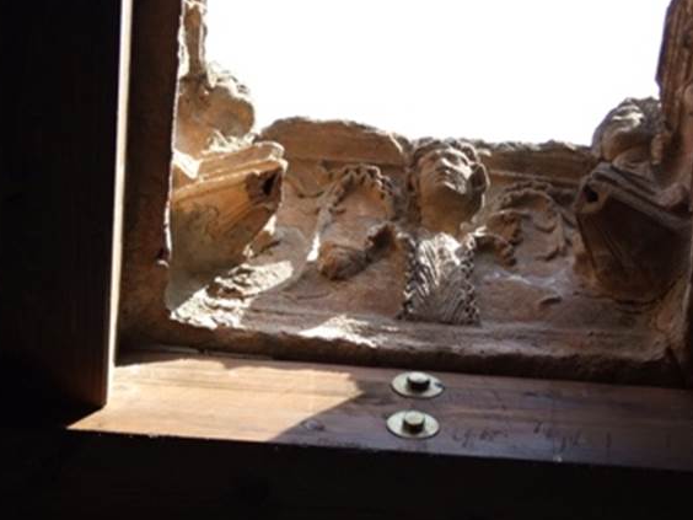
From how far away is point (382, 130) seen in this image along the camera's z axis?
7.49 feet

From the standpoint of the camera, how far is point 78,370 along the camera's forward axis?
1614 mm

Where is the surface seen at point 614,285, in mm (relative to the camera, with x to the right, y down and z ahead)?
(431, 42, 1904)

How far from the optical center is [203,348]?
1835mm

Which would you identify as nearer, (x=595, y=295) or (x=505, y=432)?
(x=505, y=432)

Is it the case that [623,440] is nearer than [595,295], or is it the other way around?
[623,440]

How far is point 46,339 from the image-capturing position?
161cm

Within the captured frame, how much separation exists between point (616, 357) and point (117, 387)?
2.42 ft

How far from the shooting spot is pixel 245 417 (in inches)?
64.3

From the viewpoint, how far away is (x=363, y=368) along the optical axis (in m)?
1.82

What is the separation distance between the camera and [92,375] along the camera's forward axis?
1616mm

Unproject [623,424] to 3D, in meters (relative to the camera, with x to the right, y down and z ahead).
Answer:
(0.39, 0.23, 1.65)

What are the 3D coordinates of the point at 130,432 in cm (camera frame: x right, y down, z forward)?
(-28, 23, 159)

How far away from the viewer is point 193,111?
203 centimetres

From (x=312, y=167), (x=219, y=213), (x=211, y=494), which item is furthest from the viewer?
(x=312, y=167)

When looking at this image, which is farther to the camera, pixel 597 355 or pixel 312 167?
pixel 312 167

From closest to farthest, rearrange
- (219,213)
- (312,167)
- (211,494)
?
1. (211,494)
2. (219,213)
3. (312,167)

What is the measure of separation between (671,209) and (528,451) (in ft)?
1.62

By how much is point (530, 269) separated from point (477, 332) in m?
0.24

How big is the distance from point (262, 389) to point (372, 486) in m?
0.23

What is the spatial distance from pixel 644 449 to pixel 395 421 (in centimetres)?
34

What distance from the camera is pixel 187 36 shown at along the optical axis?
1901 mm

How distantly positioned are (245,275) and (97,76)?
60 cm
